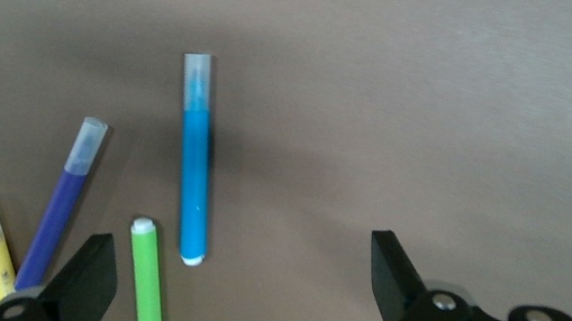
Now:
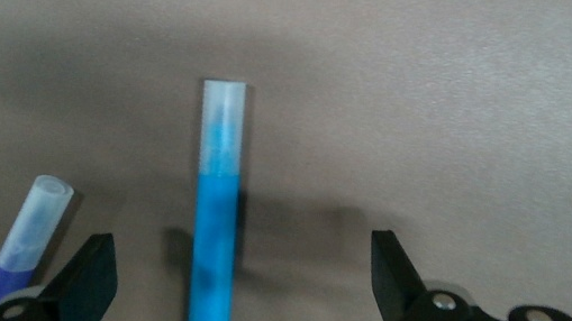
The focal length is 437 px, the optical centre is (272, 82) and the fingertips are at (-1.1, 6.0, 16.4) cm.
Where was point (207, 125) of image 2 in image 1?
[187, 82]
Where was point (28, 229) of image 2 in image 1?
[82, 149]
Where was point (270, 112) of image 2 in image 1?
[240, 77]
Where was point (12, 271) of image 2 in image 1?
[74, 174]
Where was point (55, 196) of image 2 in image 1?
[97, 128]
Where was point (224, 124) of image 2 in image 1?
[197, 81]
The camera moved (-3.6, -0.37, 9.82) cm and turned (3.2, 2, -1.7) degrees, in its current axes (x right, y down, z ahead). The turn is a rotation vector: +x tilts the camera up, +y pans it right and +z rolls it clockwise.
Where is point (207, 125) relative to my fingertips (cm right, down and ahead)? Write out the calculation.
Same point in image 1: (187, 82)
Lens distortion: small
With the camera's turn undone = (187, 82) rotated by (-3.2, -2, 1.7) degrees = (171, 104)
Disparity in x = 171 - 207 = -36 px
Pixels from centre = 171 - 272 = -101 px
Depth = (focal length · move right - pixels from centre · move ahead) / disparity = (437 · (-3.6) - (-101) · 9.82) / (-36) = (-1573.2 - (-991.82)) / (-36) = -581.38 / (-36) = 16.1 cm
Right of the camera = (x - centre x) · depth / focal length = (207 - 272) · 16.1 / 437 = -2.4 cm
Down from the camera = (y - centre y) · depth / focal length = (125 - 82) · 16.1 / 437 = 1.6 cm
From the fingertips = (right, down, depth) - fingertips = (-2.4, 1.6, 16.1) - (-1.1, 6.0, 16.4) = (-1.3, -4.4, -0.3) cm
Would the fingertips close on that exact spot? no
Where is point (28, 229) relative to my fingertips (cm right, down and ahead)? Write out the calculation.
Same point in image 1: (82, 149)
Lens distortion: small
With the camera's turn undone = (82, 149) rotated by (-3.2, -2, 1.7) degrees = (59, 169)
Disparity in y = 169 - 229 = -60 px
Pixels from centre = 169 - 82 = 87 px
Depth = (focal length · move down - pixels from centre · move ahead) / disparity = (437 · (-0.37) - 87 · 9.82) / (-60) = (-161.69 - 854.34) / (-60) = -1016.03 / (-60) = 16.9 cm
Right of the camera = (x - centre x) · depth / focal length = (28 - 272) · 16.9 / 437 = -9.4 cm
Down from the camera = (y - centre y) · depth / focal length = (229 - 82) · 16.9 / 437 = 5.7 cm
From the fingertips = (right, down, depth) - fingertips = (-9.4, 5.7, 16.9) - (-1.1, 6.0, 16.4) = (-8.3, -0.3, 0.5) cm
Would the fingertips close on that exact spot? no
